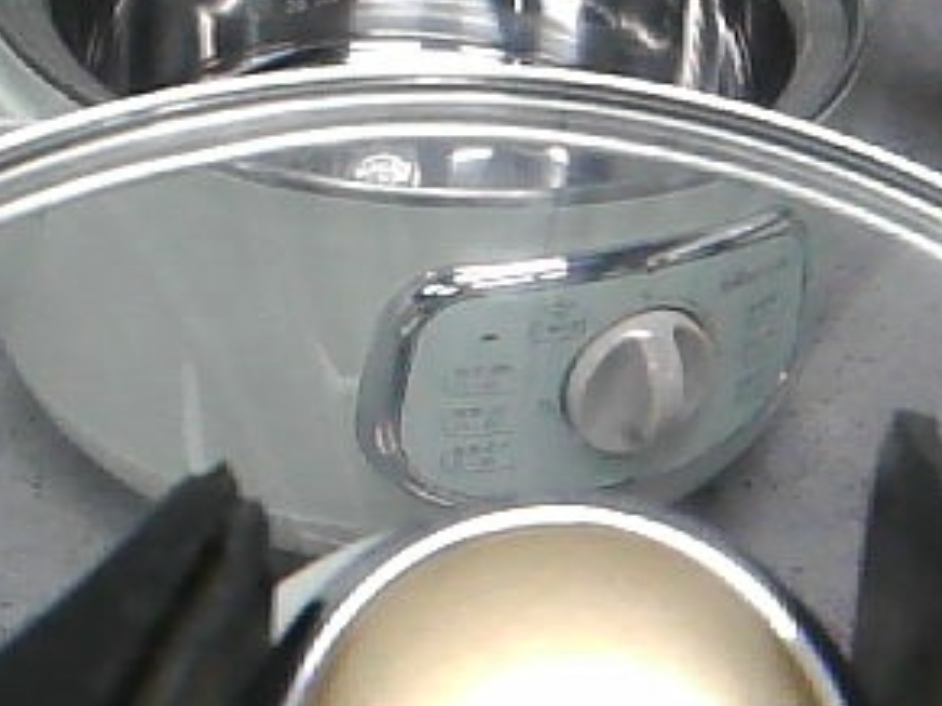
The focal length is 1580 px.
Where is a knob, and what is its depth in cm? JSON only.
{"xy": [642, 374], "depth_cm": 37.0}
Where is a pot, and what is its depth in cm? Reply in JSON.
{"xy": [454, 325], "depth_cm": 35.3}
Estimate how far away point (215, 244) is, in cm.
35.6
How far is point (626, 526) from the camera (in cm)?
10.7
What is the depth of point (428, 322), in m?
0.353
